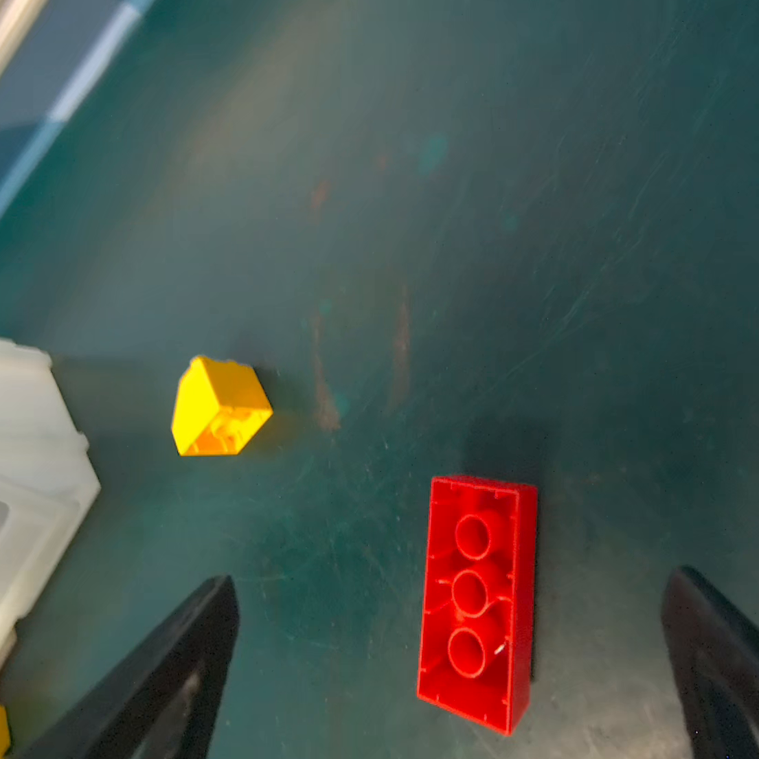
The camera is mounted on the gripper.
After a left-right flip of the image, is the stray yellow brick near (220, 409) to the right or left of the red plastic brick near (477, 626)?
Answer: right
Copying the photo's arrangement of the stray yellow brick near (220, 409) and the red plastic brick near (477, 626) onto a shelf, which side would the red plastic brick near (477, 626) occupy, left or right?
Answer: right
In OpenGL-style texture coordinates with v = 0 at the bottom of the image, which has the smaller v, the red plastic brick near (477, 626) or the stray yellow brick near (220, 409)?
Answer: the red plastic brick
Which of the red plastic brick near (477, 626) or the stray yellow brick near (220, 409) would a wiper moving downward from the image's top border reach sooner?
Answer: the stray yellow brick
